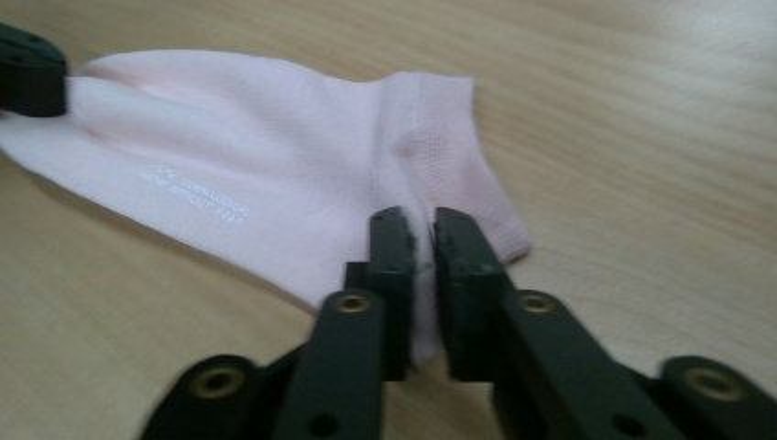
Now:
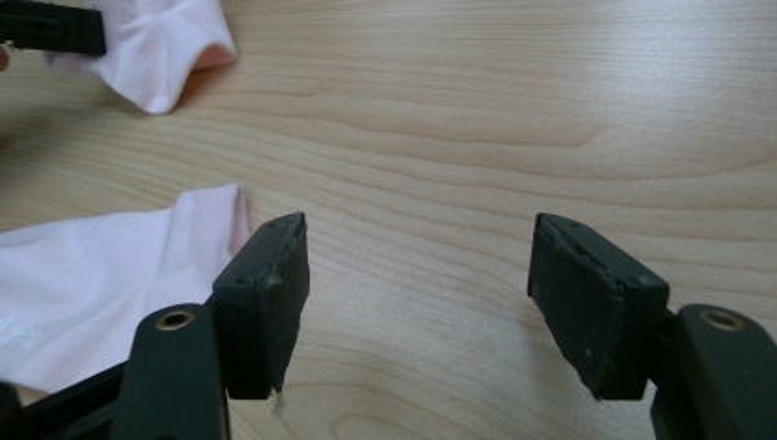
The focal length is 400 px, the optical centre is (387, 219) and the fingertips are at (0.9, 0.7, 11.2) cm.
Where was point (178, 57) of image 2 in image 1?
out of view
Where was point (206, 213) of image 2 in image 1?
[436, 99]
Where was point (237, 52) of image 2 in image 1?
out of view
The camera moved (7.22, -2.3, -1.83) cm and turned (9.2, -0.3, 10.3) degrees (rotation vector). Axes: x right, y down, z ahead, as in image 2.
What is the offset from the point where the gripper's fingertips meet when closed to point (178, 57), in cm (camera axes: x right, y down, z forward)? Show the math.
Match in image 1: out of view, so can't triangulate
Depth by eye ≈ 22.5 cm
Right of the camera ≈ -11.9 cm
Down from the camera ≈ -9.2 cm
From the fingertips = (right, down, depth) − fingertips = (-11.9, -9.2, 22.5) − (0.9, 0.7, 11.2) = (-12.8, -9.9, 11.3) cm
Between the fingers? no
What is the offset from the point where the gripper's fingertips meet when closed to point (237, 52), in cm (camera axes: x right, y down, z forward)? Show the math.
Match in image 1: out of view, so can't triangulate
Depth by eye ≈ 24.2 cm
Right of the camera ≈ -9.2 cm
Down from the camera ≈ -10.2 cm
From the fingertips = (right, down, depth) − fingertips = (-9.2, -10.2, 24.2) − (0.9, 0.7, 11.2) = (-10.1, -10.9, 13.0) cm
Between the fingers? no
